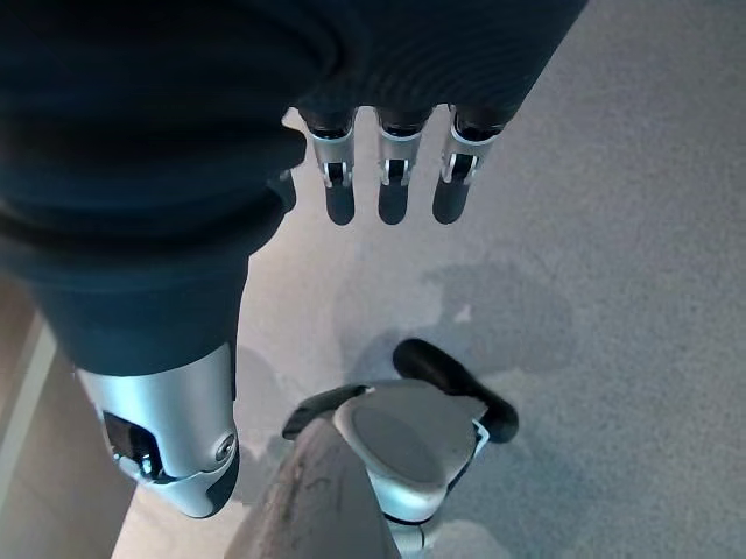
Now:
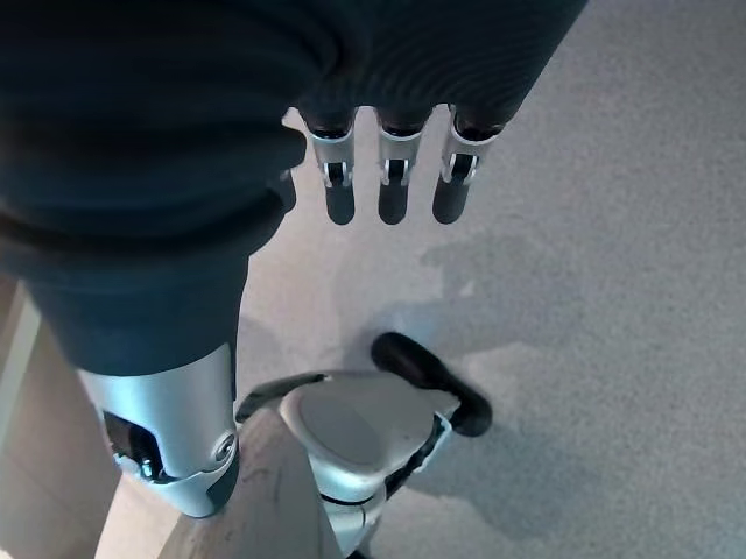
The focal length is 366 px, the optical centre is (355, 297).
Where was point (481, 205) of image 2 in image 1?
[499, 212]
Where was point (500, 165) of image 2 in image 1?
[516, 174]
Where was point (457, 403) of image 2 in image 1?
[484, 409]
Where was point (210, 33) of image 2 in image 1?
on the gripper
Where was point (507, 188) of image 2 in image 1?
[524, 195]
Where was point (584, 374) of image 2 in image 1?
[611, 377]
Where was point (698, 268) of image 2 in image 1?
[718, 268]
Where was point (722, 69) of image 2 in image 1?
[726, 79]
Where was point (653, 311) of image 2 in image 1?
[676, 312]
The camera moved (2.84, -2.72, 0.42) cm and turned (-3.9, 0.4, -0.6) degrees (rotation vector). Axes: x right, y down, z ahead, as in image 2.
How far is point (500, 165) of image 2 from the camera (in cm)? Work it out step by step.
Match in image 1: (516, 174)
Lens distortion: small
Corrected for the turn = (516, 174) rotated by (3.9, -0.4, 0.6) degrees = (518, 148)
Parallax in x = 518 - 500 = 18 px
Pixels from centre = 518 - 355 = 163 px
Depth = (focal length · move right - pixels from centre · move ahead) / parallax = (366 · 2.84 - 163 · 0.42) / 18 = (1039.44 - 68.46) / 18 = 970.98 / 18 = 53.9 cm
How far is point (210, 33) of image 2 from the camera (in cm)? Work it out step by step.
Match in image 1: it moves with the camera, so can't triangulate
Depth by eye ≈ 5.1 cm
